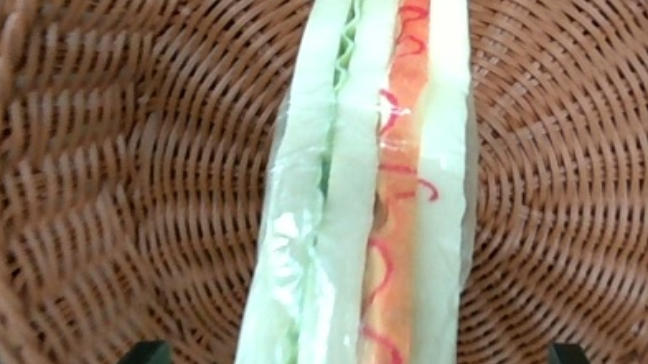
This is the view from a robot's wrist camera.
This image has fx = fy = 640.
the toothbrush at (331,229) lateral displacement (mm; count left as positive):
not visible
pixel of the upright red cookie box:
upright red cookie box not visible
